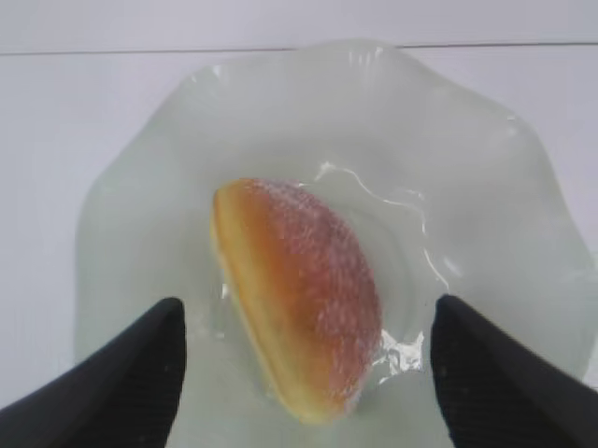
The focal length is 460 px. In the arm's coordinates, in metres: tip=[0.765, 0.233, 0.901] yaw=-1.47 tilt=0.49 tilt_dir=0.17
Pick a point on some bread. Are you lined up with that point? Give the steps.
Bread: at (299, 294)
Where the gripper would land: (310, 318)
Gap right in the picture ≈ -0.004 m
Gap up in the picture ≈ 0.007 m
Picture right, in the arm's axes = (cos(yaw), sin(yaw)) = (cos(-1.47), sin(-1.47)) = (0.101, -0.995)
Picture up, in the arm's axes = (-sin(yaw), cos(yaw)) = (0.995, 0.101)
Move = gap right × picture right + gap up × picture up = -0.004 × (0.101, -0.995) + 0.007 × (0.995, 0.101) = (0.007, 0.005) m
Target = tip + move = (0.765, 0.233) + (0.007, 0.005) = (0.772, 0.238) m
Length of the move = √(0.007² + 0.005²) = 0.009 m
Lined up (within 0.02 m)? 0.009 < 0.02, so yes
